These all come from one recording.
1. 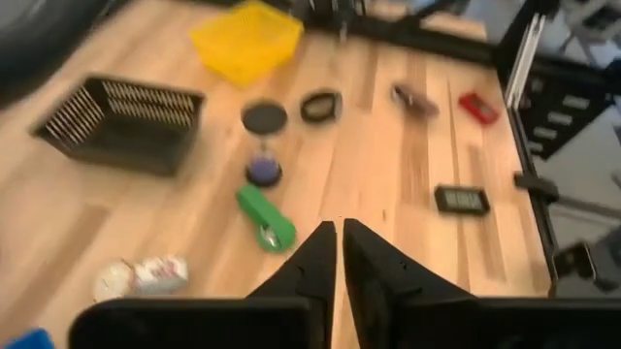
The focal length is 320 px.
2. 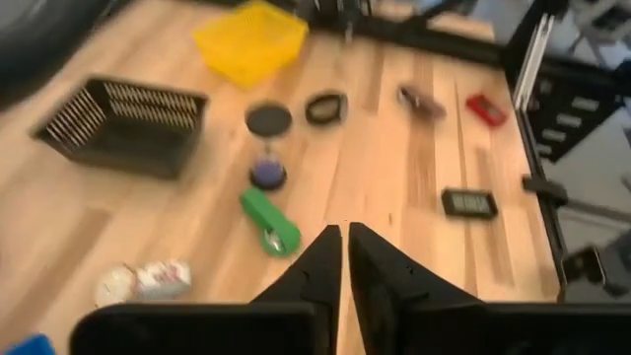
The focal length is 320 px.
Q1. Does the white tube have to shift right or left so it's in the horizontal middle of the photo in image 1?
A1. right

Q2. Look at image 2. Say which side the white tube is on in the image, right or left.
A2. left

